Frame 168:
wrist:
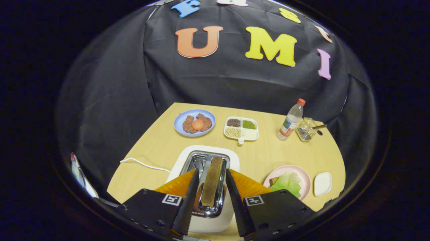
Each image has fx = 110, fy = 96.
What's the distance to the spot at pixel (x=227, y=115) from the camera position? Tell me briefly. It's 601mm away.
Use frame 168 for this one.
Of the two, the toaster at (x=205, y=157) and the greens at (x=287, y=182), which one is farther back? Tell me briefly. Probably the greens.
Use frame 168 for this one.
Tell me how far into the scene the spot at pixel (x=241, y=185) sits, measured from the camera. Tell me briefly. Somewhere near 92mm.
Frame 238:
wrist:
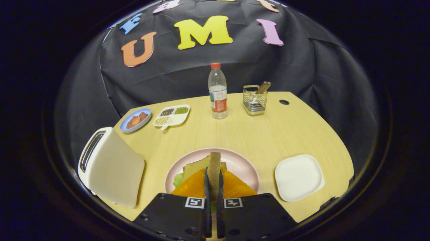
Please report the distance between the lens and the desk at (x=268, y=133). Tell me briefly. 333mm or so.
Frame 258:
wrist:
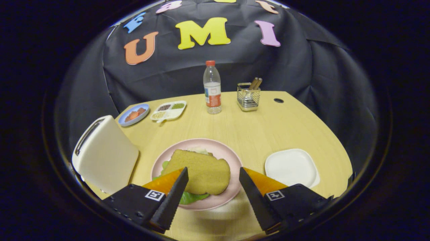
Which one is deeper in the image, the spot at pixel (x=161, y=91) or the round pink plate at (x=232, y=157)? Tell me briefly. the spot at pixel (x=161, y=91)
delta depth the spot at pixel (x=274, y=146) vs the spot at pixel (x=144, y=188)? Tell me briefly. The spot at pixel (x=274, y=146) is farther by 215mm.
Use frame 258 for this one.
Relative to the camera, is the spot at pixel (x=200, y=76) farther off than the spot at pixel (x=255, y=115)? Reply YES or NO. YES.
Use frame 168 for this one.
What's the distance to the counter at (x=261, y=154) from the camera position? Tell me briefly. The depth is 389mm.
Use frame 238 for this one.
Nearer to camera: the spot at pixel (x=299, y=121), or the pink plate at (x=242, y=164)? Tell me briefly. It's the pink plate at (x=242, y=164).
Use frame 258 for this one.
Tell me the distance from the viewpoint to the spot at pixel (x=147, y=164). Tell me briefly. 243mm or so.
